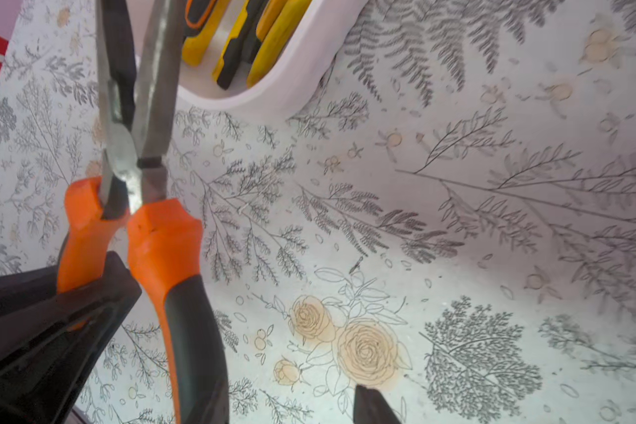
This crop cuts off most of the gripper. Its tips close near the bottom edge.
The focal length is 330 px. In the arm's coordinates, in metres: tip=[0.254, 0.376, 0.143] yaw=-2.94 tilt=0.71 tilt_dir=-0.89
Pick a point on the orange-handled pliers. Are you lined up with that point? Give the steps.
Orange-handled pliers: at (119, 200)
Where the gripper would land if lowered straight down: (363, 339)
Offset right in the picture ≈ -0.057 m
Offset up in the picture ≈ 0.060 m
Picture right, in the arm's axes = (cos(yaw), sin(yaw)) = (cos(-2.94), sin(-2.94)) = (-0.980, -0.200)
Picture up, in the arm's axes = (-sin(yaw), cos(yaw)) = (0.200, -0.980)
Move = offset right × picture right + offset up × picture up = -0.057 × (-0.980, -0.200) + 0.060 × (0.200, -0.980) = (0.068, -0.047) m
New position = tip + move = (0.254, 0.376) + (0.068, -0.047) = (0.322, 0.329) m
Length of the move = √(0.068² + (-0.047)²) = 0.083 m
Lined up (within 0.02 m)? 0.083 ≥ 0.02, so no
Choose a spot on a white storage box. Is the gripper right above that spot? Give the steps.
White storage box: at (265, 103)
Where the gripper would land if lowered straight down: (363, 339)
Offset right in the picture ≈ -0.044 m
Offset up in the picture ≈ 0.130 m
Picture right, in the arm's axes = (cos(yaw), sin(yaw)) = (cos(-2.94), sin(-2.94)) = (-0.980, -0.200)
Picture up, in the arm's axes = (-sin(yaw), cos(yaw)) = (0.200, -0.980)
Move = offset right × picture right + offset up × picture up = -0.044 × (-0.980, -0.200) + 0.130 × (0.200, -0.980) = (0.069, -0.119) m
New position = tip + move = (0.254, 0.376) + (0.069, -0.119) = (0.323, 0.257) m
Length of the move = √(0.069² + (-0.119)²) = 0.138 m
Lined up (within 0.02 m)? 0.138 ≥ 0.02, so no
